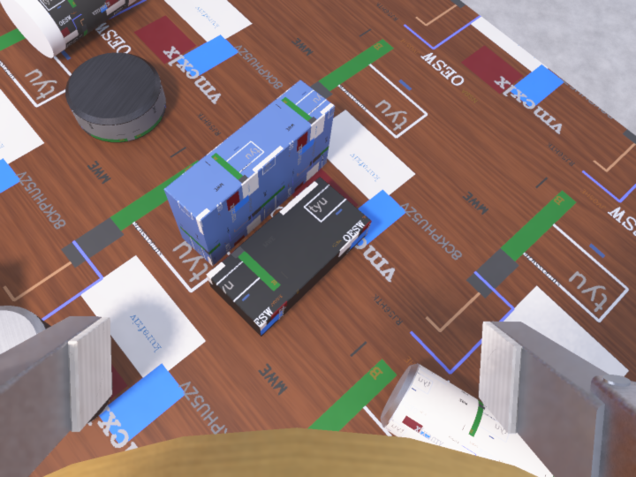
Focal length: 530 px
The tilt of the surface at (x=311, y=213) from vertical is 90°.
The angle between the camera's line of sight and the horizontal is 65°.
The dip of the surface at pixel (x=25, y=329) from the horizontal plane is 0°.
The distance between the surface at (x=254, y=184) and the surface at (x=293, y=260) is 70 millimeters.
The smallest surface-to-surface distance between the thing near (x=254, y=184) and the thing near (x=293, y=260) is 12 millimeters.
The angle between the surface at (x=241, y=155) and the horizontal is 0°.
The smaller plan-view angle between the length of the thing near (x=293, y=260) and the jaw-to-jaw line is 47°.
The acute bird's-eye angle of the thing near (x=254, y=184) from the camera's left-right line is 48°.
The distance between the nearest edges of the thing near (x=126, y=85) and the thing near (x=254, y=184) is 103 millimeters.
